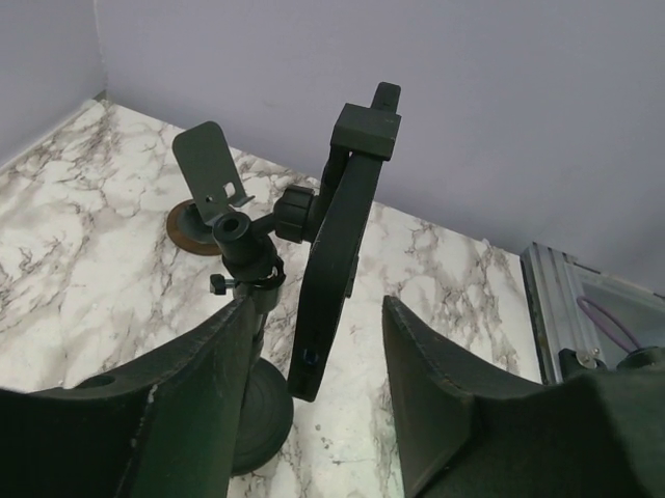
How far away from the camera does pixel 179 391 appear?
7.4 cm

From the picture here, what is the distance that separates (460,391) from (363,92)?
0.565 meters

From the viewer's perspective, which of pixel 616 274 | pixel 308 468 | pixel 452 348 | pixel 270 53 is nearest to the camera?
pixel 452 348

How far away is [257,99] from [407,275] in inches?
13.48

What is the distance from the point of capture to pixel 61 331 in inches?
14.90

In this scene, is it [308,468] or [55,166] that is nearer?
[308,468]

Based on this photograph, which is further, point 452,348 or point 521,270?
point 521,270

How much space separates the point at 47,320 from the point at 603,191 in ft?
2.403

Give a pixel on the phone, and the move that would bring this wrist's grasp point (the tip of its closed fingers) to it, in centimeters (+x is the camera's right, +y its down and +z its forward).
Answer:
[335,249], offset (0.6, -2.0, -3.5)

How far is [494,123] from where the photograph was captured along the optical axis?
22.34 inches

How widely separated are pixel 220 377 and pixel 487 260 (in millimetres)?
609

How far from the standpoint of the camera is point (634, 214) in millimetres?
628

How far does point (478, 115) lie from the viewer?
56.3cm

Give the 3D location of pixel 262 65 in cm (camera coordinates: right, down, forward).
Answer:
(-10.3, -26.5, 56.9)

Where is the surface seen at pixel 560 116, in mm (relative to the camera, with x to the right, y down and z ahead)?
(302, -185, 543)

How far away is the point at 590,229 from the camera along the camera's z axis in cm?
66.4

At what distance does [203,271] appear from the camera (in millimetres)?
469

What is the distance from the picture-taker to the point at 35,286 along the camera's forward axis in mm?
398
